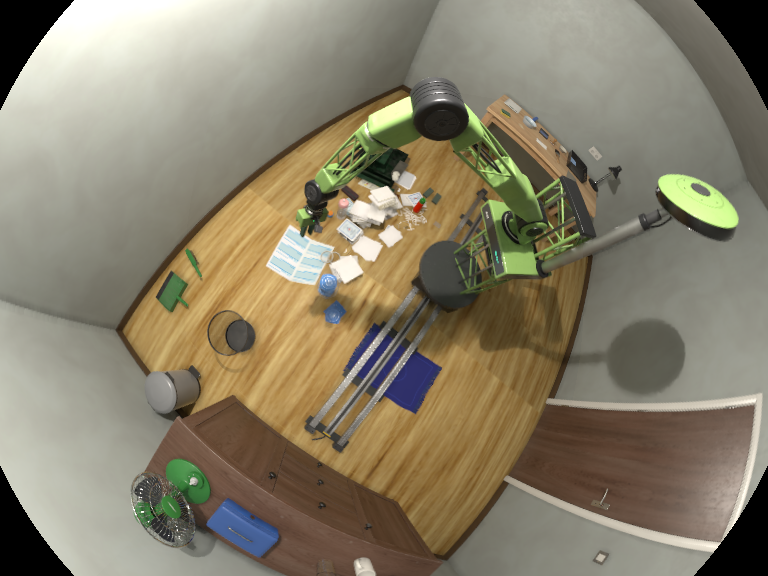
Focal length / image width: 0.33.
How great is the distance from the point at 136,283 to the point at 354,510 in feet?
6.554

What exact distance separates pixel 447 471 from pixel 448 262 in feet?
5.328

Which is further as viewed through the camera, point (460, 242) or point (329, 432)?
point (460, 242)

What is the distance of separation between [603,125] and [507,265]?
2227 millimetres

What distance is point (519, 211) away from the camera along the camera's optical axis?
2.626ft

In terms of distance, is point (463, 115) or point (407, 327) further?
point (407, 327)

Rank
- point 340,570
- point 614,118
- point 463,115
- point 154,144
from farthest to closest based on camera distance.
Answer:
1. point 614,118
2. point 154,144
3. point 340,570
4. point 463,115

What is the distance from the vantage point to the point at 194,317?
56.36 inches

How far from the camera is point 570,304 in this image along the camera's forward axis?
235.4 centimetres

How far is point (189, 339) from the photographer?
138.5 centimetres

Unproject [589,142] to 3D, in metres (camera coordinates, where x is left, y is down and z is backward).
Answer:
(-2.080, -1.473, -1.681)

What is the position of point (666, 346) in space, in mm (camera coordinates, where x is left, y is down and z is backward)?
(-2194, 454, -1052)

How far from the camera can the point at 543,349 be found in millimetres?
2097

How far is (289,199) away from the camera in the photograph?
181.9cm

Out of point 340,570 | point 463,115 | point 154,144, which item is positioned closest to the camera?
point 463,115

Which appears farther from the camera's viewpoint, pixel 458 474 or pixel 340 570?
pixel 458 474

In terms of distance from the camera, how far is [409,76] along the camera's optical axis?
2336 millimetres

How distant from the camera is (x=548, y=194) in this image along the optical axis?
2515 millimetres

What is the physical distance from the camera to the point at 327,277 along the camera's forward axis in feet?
5.156

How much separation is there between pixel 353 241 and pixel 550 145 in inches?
82.71

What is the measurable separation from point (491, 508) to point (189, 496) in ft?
7.414

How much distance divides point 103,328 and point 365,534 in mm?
2085

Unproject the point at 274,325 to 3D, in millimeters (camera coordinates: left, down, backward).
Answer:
(729, 250, -1579)
